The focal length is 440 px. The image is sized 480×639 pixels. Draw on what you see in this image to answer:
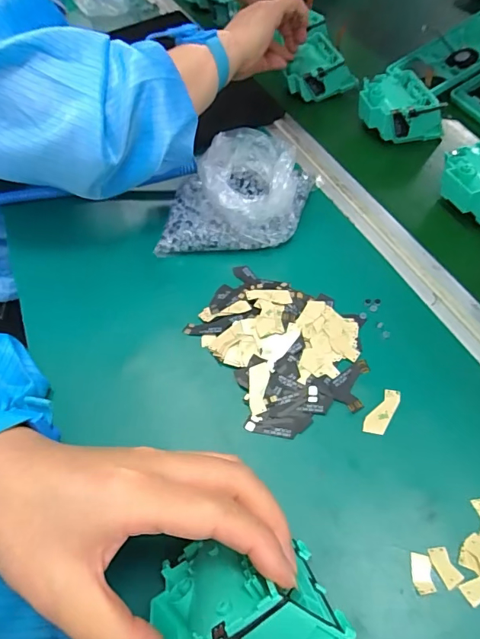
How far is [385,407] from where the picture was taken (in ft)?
0.97

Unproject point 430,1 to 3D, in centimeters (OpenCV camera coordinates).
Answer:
(32.7, -54.5, 77.6)

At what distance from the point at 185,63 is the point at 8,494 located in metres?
0.40

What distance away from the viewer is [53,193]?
46.5 centimetres

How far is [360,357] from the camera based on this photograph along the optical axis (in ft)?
1.05

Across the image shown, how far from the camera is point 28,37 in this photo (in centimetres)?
30.2

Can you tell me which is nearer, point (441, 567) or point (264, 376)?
point (441, 567)

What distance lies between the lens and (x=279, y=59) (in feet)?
1.73

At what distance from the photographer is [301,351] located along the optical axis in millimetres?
323

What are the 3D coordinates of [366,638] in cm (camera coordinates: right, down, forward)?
(6.7, 16.8, 22.2)

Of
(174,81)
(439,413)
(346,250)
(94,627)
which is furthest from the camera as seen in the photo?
(346,250)

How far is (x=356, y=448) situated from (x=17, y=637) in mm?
216

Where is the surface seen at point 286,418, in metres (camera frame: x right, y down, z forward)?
(0.032, 0.068, 0.297)

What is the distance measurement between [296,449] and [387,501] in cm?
6.3

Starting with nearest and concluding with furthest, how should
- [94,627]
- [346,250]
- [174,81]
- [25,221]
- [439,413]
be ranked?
[94,627] → [439,413] → [174,81] → [346,250] → [25,221]

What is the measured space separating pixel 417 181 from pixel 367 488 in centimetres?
33.1

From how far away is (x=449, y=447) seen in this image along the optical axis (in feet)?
0.91

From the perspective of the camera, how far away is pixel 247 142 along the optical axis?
441 mm

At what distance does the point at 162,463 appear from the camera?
0.20 m

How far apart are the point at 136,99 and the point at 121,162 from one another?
0.05 metres

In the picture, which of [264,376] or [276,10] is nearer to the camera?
[264,376]

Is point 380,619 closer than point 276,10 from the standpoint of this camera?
Yes

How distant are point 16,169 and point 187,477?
0.28 m
